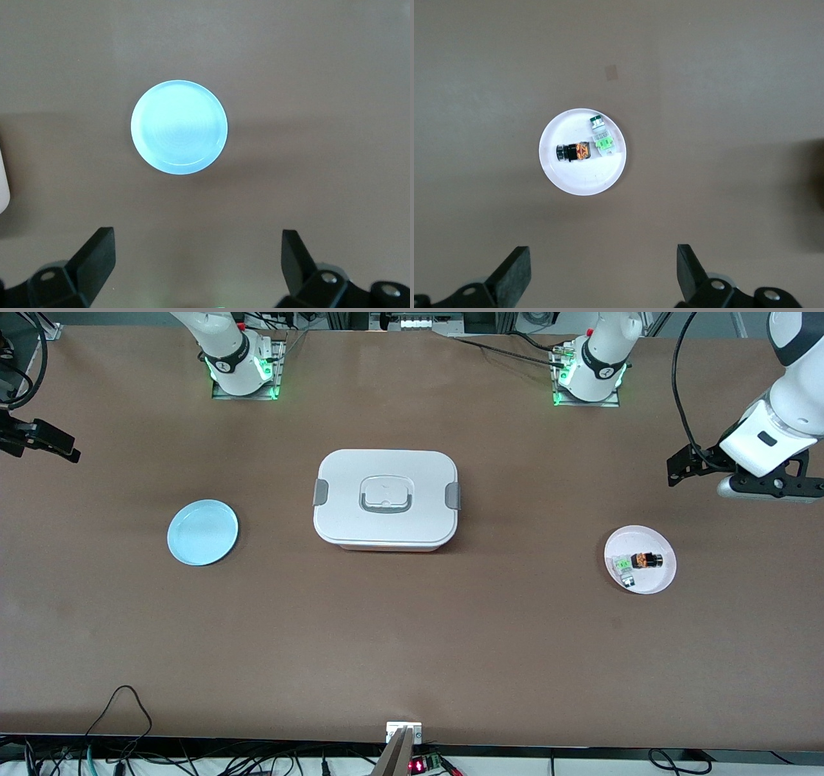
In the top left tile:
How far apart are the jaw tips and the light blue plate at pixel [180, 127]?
40.6 centimeters.
